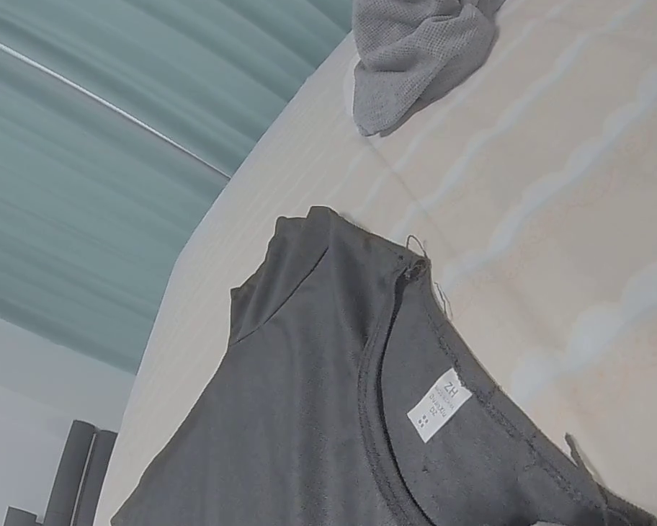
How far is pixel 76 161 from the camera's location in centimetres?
159.8

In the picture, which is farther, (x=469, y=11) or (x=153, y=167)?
(x=153, y=167)

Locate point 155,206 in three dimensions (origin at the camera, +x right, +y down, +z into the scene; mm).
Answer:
(-834, -296, 1768)

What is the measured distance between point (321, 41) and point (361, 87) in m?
1.27

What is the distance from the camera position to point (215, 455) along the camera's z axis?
0.30m

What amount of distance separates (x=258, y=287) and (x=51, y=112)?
1724 mm

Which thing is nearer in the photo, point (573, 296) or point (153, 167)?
point (573, 296)

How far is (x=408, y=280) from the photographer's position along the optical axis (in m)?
0.22

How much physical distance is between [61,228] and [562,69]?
2.20m

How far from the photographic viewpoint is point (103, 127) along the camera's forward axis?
153.2 cm

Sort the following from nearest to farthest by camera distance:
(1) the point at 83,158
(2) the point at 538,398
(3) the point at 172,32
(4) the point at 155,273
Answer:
(2) the point at 538,398 < (3) the point at 172,32 < (1) the point at 83,158 < (4) the point at 155,273

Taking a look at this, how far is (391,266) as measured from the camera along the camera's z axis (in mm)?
234

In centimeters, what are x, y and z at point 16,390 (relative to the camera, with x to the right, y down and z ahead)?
(-195.0, 67.2, 183.3)

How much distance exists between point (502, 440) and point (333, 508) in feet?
0.32

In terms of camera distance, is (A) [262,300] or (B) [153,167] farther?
(B) [153,167]

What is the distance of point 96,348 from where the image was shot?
89.18 inches

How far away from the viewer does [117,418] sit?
2.16 meters

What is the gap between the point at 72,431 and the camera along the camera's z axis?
6.196 feet

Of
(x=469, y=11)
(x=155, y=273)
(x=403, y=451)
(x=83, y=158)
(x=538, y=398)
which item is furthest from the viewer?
(x=155, y=273)

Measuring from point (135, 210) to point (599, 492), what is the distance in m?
2.01

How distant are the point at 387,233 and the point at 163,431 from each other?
0.45 metres

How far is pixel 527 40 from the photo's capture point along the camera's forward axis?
26.6 centimetres

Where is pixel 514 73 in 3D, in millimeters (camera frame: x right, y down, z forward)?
(134, -146, 254)
